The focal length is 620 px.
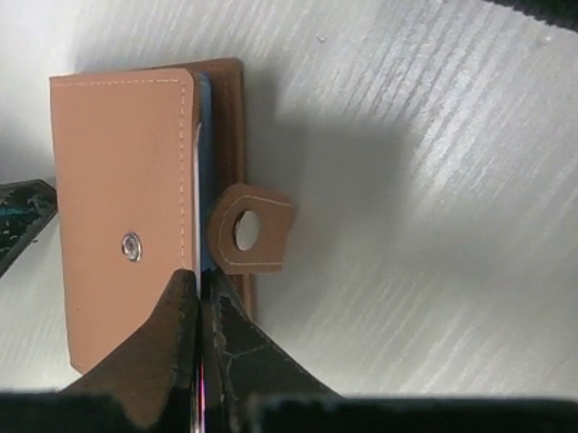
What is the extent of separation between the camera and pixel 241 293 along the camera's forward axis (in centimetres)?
19.0

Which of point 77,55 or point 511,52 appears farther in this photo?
point 77,55

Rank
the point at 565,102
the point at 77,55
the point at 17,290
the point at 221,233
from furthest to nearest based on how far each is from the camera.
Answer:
1. the point at 17,290
2. the point at 77,55
3. the point at 221,233
4. the point at 565,102

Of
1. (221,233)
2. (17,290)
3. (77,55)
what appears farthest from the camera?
(17,290)

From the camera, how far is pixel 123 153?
0.174 meters

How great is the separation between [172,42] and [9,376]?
0.179m

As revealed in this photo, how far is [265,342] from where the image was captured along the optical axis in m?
0.098

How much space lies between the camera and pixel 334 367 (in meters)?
0.187

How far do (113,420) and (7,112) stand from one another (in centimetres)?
23.4

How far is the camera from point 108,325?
0.192m

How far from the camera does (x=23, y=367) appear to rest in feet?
0.874

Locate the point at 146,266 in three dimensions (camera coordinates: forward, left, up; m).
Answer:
(0.176, 0.042, -0.015)

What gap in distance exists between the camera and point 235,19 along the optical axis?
18.1 cm

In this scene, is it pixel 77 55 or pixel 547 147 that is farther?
pixel 77 55

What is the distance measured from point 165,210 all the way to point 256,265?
0.031 m

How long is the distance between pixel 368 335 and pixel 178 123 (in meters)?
0.079

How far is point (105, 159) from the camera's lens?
18.0 centimetres

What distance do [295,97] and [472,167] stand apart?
0.052m

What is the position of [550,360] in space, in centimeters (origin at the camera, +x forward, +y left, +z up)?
(15.7, -6.1, -3.4)

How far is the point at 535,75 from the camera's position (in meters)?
0.147

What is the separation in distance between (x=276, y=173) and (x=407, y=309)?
0.173 feet

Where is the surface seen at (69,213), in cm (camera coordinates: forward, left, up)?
(19.6, 7.2, 0.1)
